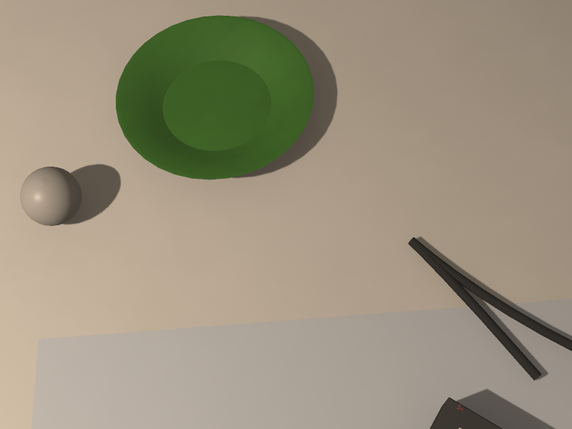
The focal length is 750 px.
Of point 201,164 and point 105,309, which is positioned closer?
point 105,309

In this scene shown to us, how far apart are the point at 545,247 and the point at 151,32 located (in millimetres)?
361

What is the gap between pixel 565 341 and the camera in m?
0.499

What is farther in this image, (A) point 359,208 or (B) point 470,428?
(A) point 359,208

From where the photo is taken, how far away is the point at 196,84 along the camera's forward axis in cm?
60.1

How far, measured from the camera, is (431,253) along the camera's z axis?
0.529m

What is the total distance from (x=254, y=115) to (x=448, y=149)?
0.502 ft

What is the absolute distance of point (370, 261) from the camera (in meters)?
0.534

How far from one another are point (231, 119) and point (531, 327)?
0.270 metres

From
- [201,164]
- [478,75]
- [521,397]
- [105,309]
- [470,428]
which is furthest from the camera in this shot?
[478,75]

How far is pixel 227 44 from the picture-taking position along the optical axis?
0.611 metres

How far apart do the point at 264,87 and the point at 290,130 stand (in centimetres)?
5.4

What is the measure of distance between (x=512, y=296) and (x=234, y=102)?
25.6 centimetres

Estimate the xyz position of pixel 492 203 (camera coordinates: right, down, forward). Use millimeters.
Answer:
(153, -8, 553)

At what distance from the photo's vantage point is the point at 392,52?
0.616 m

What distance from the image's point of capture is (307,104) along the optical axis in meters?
0.573

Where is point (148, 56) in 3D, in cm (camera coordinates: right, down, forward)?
(-11.0, -12.7, 59.9)

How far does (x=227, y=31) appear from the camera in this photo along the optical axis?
611mm

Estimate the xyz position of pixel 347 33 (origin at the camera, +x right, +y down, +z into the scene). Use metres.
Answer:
(0.051, -0.151, 0.626)

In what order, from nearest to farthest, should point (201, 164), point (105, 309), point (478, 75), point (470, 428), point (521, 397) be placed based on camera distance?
point (470, 428)
point (521, 397)
point (105, 309)
point (201, 164)
point (478, 75)

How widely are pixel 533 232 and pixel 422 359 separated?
0.128 metres

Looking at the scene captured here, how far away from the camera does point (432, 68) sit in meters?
0.608

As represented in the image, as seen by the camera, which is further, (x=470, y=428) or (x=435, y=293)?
(x=435, y=293)
